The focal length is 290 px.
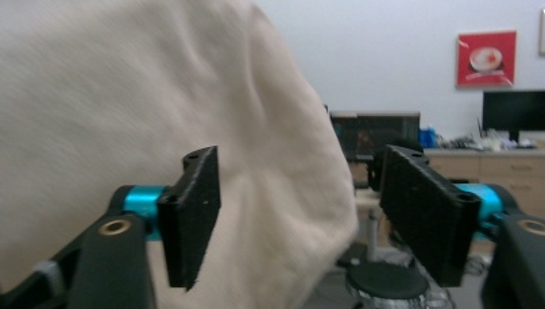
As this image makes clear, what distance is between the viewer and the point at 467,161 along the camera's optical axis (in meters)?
2.354

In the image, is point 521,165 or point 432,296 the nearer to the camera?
point 432,296

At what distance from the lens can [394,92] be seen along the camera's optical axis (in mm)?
2892

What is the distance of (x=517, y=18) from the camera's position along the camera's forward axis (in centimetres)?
268.3

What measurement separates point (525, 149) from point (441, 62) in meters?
1.035

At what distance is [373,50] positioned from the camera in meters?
2.901

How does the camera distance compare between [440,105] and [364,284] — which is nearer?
[364,284]

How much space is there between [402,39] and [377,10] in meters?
0.386

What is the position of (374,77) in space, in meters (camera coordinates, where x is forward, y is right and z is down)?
(2.911, 1.009, -0.763)

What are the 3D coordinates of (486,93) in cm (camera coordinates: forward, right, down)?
(257.3, 187.9, -53.4)

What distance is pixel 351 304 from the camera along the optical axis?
1739mm

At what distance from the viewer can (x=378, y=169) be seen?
61.12 inches

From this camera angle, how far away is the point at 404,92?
287.7cm

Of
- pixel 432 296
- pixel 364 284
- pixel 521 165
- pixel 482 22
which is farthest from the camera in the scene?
pixel 482 22

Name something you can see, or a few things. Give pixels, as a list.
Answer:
- hat (120, 109)

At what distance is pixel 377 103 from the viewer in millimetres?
2920

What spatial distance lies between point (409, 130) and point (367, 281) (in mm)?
1004

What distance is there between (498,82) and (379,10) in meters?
1.307
